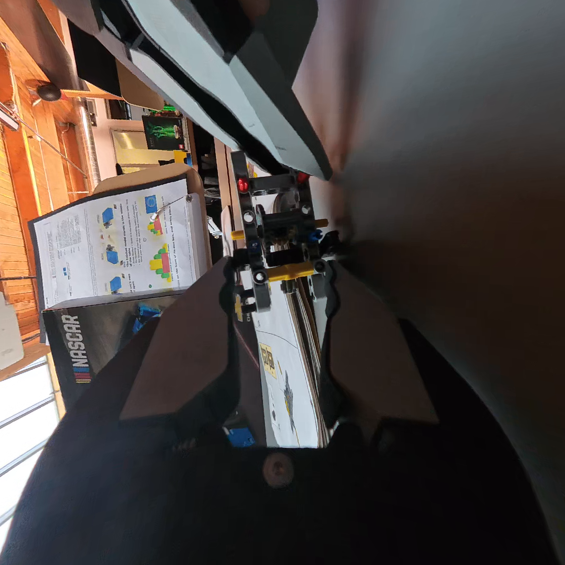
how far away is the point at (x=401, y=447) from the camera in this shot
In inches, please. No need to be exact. about 2 inches
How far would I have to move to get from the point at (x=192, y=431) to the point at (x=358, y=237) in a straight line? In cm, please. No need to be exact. about 10 centimetres
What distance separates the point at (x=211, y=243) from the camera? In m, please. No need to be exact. about 0.74 metres
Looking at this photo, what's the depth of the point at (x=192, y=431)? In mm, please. about 65 millimetres
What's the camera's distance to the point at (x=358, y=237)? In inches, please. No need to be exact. about 5 inches
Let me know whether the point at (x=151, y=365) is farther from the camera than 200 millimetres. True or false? false
